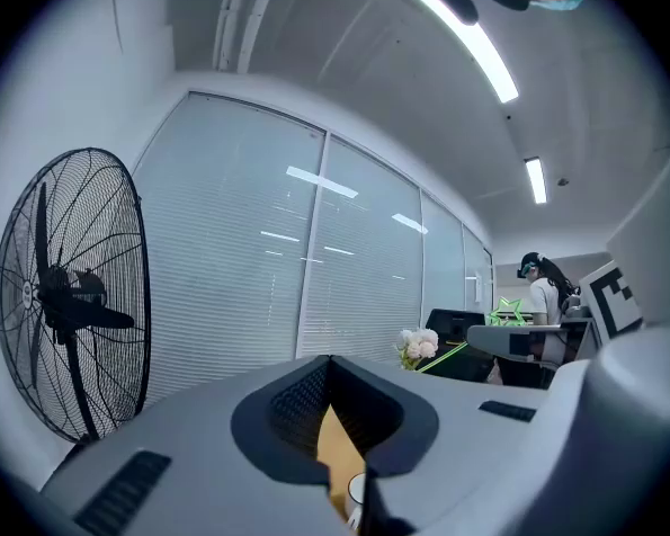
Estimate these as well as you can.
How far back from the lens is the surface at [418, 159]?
175.9 cm
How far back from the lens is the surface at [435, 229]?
171.1 cm
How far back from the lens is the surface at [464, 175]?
225.7 cm
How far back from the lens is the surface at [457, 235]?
203.5 cm
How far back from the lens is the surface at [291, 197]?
94.1 cm
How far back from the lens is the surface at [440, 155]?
204.6 cm
